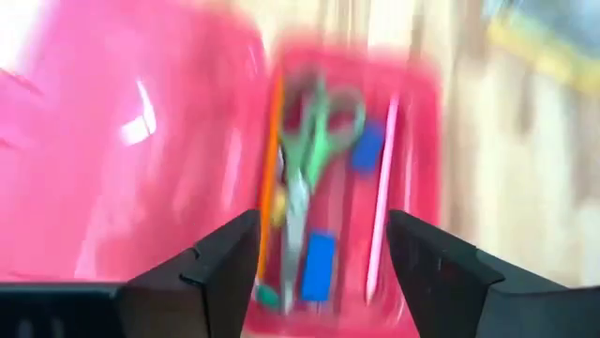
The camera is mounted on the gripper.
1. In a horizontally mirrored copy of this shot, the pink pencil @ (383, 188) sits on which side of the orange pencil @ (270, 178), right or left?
Left.
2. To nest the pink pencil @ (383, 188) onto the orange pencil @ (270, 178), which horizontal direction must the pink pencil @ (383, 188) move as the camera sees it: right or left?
Left.
